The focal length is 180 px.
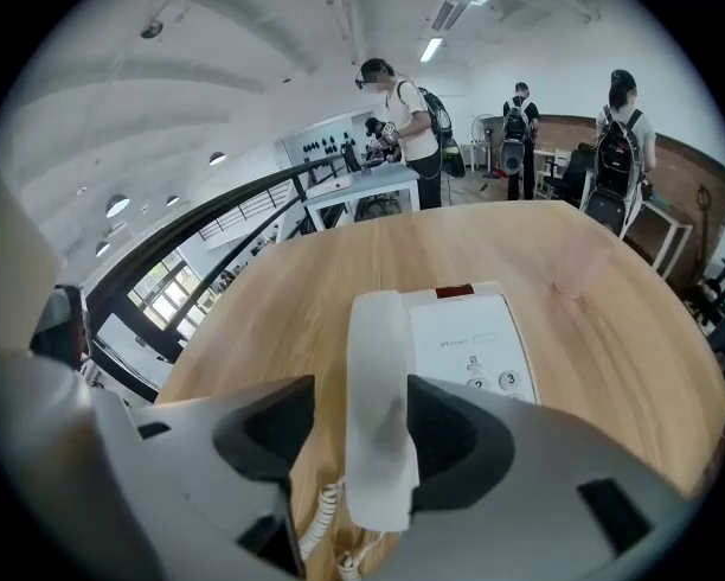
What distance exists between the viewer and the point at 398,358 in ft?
0.445

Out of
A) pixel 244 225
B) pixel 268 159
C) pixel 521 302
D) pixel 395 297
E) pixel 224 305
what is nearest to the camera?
pixel 395 297

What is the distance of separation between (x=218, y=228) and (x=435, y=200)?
26.748 feet

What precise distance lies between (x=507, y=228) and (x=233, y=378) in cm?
65.8

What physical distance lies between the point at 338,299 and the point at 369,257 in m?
0.134

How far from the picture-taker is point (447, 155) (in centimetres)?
120.5

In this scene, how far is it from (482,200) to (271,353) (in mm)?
3291

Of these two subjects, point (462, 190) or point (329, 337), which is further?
point (462, 190)

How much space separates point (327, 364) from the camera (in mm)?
231

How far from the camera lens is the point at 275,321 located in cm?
32.3

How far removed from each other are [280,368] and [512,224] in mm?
596

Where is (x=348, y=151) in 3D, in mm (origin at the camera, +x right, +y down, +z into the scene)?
(-197, -2061, 2247)

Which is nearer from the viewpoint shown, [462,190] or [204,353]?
[204,353]

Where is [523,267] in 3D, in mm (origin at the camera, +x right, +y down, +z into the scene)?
(292, -42, 260)

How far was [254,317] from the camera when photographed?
0.351m

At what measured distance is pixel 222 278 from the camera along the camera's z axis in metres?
5.911

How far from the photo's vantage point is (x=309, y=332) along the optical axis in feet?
0.926

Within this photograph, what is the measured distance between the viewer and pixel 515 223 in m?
0.364

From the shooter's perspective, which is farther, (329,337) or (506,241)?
(506,241)

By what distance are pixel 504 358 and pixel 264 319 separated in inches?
15.15

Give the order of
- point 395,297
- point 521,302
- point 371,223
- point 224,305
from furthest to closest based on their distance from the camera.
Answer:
1. point 371,223
2. point 224,305
3. point 521,302
4. point 395,297

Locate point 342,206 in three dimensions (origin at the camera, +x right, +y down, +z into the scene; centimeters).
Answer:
(-30.0, -129.0, 259.6)

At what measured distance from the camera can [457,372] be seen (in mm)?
131
